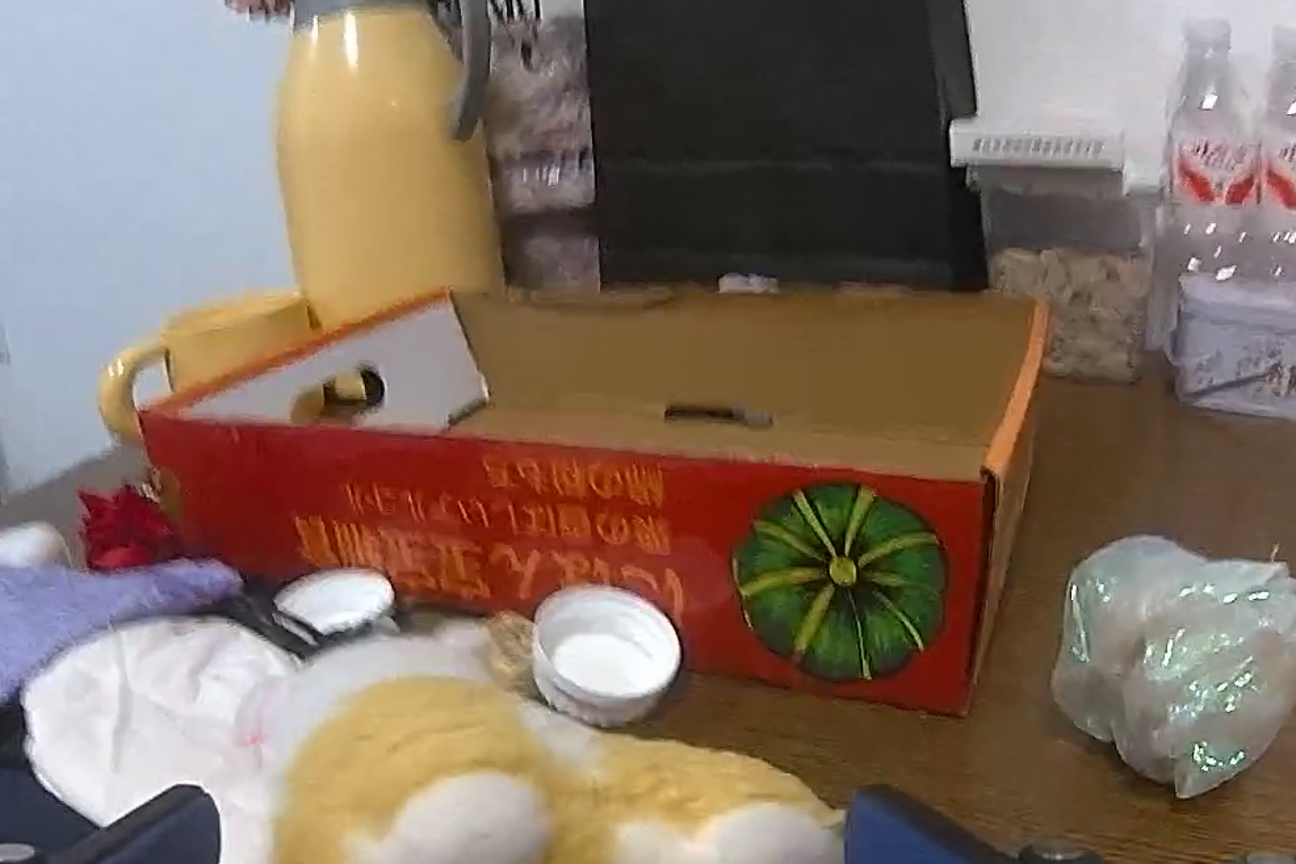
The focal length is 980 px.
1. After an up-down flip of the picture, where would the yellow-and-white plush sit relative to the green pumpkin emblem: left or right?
Left.
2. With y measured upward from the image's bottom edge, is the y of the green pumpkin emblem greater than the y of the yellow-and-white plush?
Yes.
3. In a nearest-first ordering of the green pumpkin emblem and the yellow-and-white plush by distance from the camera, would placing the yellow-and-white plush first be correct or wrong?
Correct.
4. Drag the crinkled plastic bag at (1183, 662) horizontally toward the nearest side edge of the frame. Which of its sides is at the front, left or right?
Right.
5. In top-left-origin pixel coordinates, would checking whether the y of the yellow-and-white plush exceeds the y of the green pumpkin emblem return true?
Yes.
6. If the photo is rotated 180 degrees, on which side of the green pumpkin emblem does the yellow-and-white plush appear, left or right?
Right.
